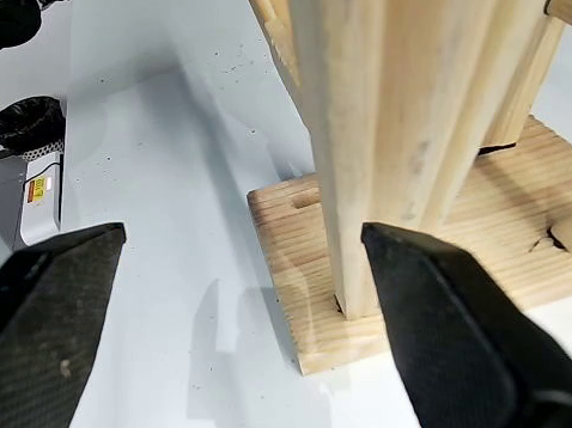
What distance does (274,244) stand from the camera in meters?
0.256

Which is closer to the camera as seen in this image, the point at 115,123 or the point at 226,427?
the point at 226,427

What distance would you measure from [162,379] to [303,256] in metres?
0.121

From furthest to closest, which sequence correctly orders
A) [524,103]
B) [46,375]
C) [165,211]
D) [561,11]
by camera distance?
[165,211]
[524,103]
[561,11]
[46,375]

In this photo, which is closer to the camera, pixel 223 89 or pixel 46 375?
pixel 46 375

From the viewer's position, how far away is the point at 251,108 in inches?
15.56

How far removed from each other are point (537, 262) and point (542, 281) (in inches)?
0.48

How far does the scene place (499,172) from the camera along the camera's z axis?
0.271 meters

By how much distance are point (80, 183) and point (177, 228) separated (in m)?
0.132

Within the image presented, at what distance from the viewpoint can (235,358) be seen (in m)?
0.233

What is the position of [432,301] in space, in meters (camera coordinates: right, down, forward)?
(0.027, 0.016, 0.069)

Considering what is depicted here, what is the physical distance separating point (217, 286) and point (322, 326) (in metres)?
0.088

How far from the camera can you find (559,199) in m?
0.253

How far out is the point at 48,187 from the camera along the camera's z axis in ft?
2.776

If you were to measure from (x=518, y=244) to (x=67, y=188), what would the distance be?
38.2cm

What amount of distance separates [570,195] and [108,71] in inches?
20.72

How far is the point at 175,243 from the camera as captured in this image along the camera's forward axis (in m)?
0.295

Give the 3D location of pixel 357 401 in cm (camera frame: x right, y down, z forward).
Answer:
(4.0, 10.6, 21.2)

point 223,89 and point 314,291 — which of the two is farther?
point 223,89

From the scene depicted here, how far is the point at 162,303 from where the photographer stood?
263mm

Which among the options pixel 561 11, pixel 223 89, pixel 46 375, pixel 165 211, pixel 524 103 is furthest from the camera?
pixel 223 89

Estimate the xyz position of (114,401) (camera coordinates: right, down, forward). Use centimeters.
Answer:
(-10.8, 11.8, 22.4)

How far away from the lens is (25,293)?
58 mm
